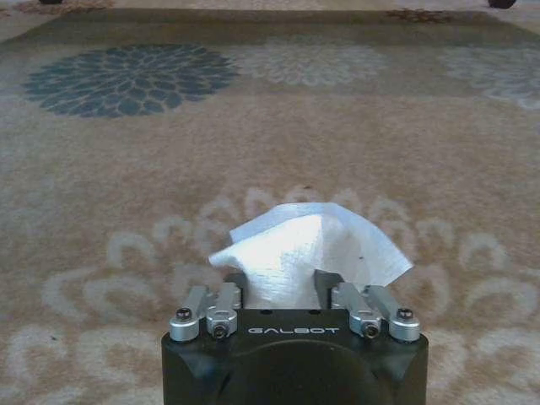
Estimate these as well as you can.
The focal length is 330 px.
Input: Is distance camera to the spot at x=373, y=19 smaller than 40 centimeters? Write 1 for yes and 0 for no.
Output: 0
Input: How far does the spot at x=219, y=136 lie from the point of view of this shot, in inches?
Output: I'd estimate 17.2 inches.
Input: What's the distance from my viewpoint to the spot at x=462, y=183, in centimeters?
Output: I'd say 36.1 centimeters.
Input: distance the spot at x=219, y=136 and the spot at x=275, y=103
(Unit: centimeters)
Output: Just about 12.8 centimeters.
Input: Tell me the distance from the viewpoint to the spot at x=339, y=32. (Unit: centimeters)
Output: I'd say 84.4 centimeters.
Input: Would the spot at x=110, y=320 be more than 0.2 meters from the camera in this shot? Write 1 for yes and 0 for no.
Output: 1
